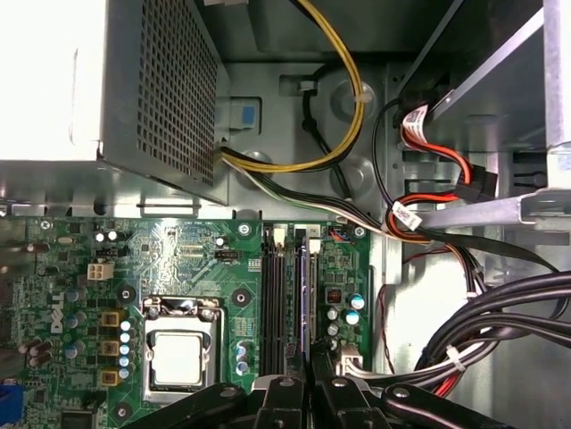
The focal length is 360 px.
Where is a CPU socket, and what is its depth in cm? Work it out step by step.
Position in the image: (183, 350)
Opposite edges: (144, 349), (223, 350)
Span in pixels = √((223 − 144)² + (350 − 349)²) = 79 px
Actual span ≈ 5.0 cm
Depth = focal length × actual span / span in pixels = 360 × 5.0 / 79 = 22.8 cm
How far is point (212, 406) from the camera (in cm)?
9.1
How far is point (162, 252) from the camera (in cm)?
22.9
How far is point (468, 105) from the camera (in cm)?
14.8
